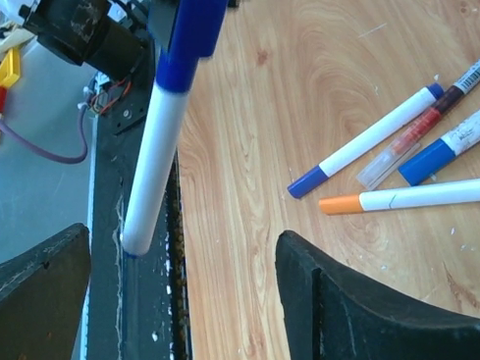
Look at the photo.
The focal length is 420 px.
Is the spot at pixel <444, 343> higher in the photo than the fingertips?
No.
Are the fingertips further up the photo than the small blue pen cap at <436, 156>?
No.
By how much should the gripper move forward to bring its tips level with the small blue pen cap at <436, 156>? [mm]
Something like 95 millimeters.
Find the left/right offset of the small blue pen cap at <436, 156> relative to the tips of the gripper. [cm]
Should be 14.9 centimeters to the right.
